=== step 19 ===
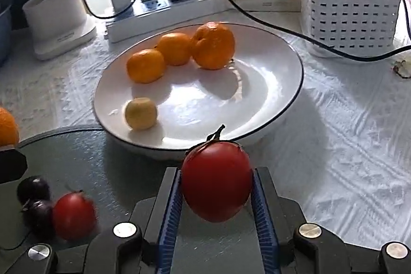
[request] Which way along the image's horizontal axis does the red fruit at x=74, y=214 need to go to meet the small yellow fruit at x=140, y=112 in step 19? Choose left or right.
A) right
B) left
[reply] A
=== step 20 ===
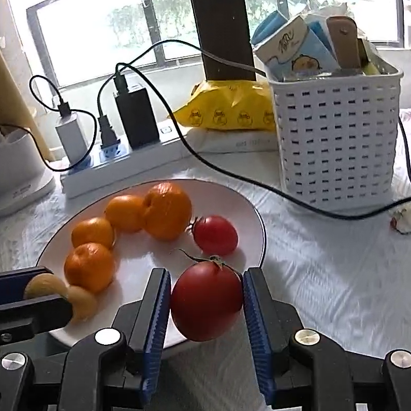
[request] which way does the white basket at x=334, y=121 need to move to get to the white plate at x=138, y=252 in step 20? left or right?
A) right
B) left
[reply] B
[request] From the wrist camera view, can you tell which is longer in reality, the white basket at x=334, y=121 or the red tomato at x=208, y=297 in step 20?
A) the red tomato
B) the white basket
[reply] B
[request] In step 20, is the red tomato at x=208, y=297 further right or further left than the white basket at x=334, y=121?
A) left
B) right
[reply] A
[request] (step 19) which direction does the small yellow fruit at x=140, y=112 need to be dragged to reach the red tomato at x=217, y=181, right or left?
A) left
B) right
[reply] B
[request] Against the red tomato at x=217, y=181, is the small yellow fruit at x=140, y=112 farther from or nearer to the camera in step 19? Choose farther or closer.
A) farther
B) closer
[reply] A
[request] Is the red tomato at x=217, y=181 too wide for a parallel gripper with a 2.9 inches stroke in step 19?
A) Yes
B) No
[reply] B
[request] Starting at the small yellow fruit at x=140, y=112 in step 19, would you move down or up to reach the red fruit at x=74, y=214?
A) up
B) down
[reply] B
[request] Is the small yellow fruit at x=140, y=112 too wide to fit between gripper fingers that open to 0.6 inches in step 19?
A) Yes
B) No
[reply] A
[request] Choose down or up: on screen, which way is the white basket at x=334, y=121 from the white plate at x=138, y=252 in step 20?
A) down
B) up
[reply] B
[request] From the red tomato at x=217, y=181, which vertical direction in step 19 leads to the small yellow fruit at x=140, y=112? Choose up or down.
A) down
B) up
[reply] B
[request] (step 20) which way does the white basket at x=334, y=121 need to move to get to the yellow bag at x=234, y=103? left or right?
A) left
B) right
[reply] A
